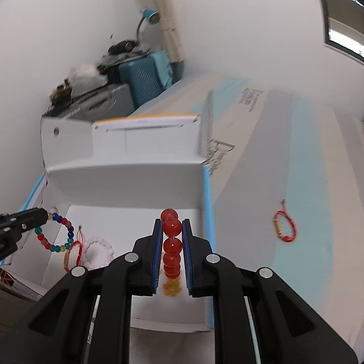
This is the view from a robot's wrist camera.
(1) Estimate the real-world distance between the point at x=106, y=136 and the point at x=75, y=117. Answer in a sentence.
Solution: A straight line from the point at x=106, y=136 to the point at x=75, y=117 would be 10.5in long.
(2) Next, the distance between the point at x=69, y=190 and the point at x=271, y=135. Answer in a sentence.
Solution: As the crow flies, the point at x=69, y=190 to the point at x=271, y=135 is 25.4in.
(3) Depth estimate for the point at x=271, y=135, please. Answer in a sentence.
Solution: The distance from the camera to the point at x=271, y=135 is 21.7in.
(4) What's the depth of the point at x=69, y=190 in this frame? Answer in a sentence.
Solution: The distance from the camera to the point at x=69, y=190 is 13.0in.
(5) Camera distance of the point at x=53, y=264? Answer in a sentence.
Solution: Measured from the camera, the point at x=53, y=264 is 10.3in away.
